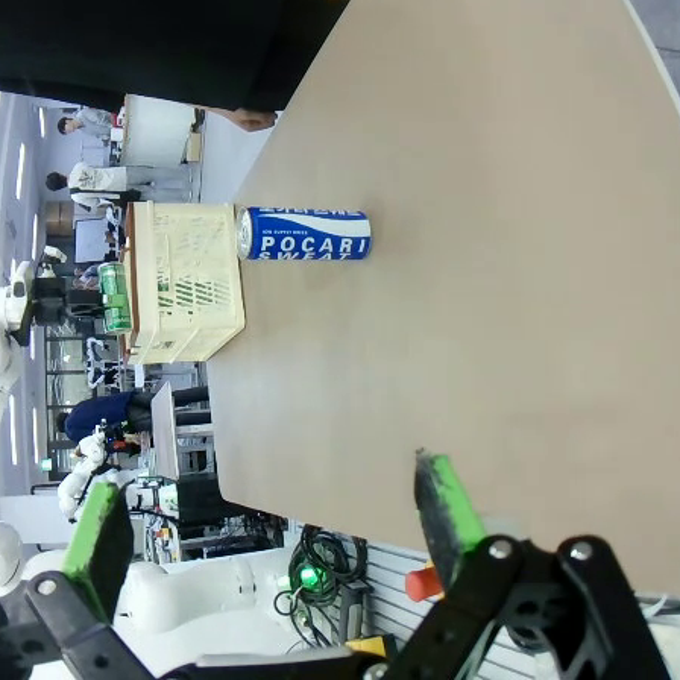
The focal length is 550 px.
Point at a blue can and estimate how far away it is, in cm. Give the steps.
Location: (305, 236)
Opposite edges: (305, 210), (305, 260)
Apparent size = 260 - 210 = 50 px
Physical size ≈ 4.8 cm
Distance from the camera = focal length * physical size / apparent size = 550 * 4.8 / 50 = 52.8 cm
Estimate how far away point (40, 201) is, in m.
5.95
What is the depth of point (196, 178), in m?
6.08
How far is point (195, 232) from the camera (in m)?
0.97
